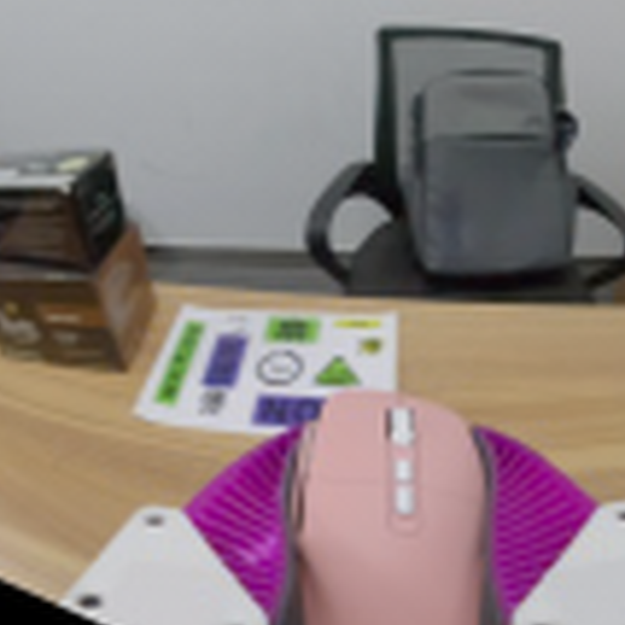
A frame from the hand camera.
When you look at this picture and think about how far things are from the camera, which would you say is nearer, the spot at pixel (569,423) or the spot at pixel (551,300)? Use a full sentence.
Between the spot at pixel (551,300) and the spot at pixel (569,423), the nearer to the camera turns out to be the spot at pixel (569,423).
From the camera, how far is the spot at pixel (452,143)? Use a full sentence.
The range from the camera to the spot at pixel (452,143) is 0.920 meters.
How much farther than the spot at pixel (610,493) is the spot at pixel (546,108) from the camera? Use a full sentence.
With the spot at pixel (610,493) set to zero depth, the spot at pixel (546,108) sits at 0.604 meters.
